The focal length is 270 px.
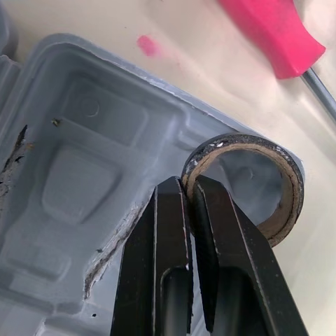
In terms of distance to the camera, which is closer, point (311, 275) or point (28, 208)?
point (28, 208)

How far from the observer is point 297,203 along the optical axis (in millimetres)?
97

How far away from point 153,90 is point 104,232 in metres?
0.062

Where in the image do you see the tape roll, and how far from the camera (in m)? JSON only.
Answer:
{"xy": [245, 140], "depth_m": 0.092}

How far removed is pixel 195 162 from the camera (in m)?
0.094

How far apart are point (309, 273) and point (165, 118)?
0.102 metres

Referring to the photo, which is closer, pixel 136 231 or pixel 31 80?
pixel 136 231

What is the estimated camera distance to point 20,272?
0.114 metres

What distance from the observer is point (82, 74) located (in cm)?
10.3

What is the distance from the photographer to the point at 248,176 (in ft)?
0.384

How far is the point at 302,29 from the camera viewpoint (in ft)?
0.349

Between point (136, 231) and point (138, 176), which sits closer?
point (136, 231)

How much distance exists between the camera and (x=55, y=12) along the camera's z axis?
0.103m

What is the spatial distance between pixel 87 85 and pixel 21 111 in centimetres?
2.6

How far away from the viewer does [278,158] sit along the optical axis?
0.093 metres

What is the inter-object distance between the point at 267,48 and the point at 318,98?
0.033 meters

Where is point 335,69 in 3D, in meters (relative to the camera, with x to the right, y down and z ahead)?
(0.072, -0.042, 0.119)

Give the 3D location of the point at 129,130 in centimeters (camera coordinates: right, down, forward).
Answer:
(-1.6, -1.5, 11.0)
